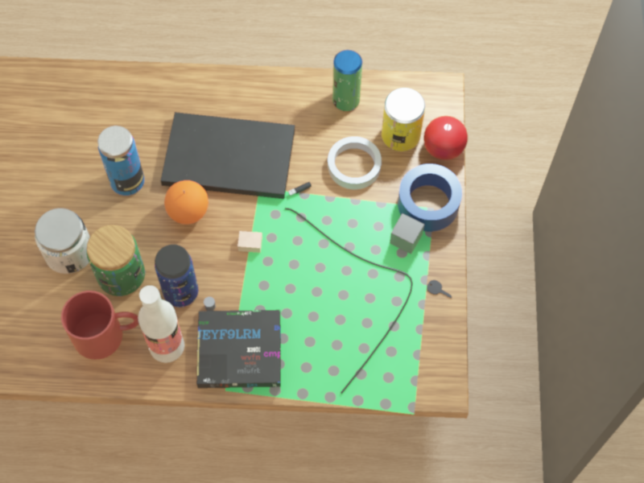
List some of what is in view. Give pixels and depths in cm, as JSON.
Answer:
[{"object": "block", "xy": [249, 241], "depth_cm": 205.8}]

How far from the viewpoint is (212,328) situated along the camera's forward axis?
1.984 metres

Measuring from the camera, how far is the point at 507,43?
9.807 ft

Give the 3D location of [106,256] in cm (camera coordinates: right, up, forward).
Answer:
(-35.9, -2.5, 193.2)

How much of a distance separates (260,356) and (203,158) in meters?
0.400

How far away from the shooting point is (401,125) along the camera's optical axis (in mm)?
2072

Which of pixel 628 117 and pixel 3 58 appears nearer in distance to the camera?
pixel 628 117

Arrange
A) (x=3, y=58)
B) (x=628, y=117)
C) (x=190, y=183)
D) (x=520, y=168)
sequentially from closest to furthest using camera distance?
(x=628, y=117)
(x=190, y=183)
(x=3, y=58)
(x=520, y=168)

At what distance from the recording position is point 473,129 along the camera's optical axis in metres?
2.880

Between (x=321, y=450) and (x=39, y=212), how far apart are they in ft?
2.756

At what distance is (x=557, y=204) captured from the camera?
2.467 m

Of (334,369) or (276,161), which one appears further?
(276,161)

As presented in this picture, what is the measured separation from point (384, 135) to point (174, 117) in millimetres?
394

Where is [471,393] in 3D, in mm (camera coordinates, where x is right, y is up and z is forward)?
(334, -339, 2590)

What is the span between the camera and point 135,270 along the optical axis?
1.977m

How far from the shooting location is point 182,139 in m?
2.146

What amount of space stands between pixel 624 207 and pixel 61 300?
0.972 metres

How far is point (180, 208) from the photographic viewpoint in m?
2.038
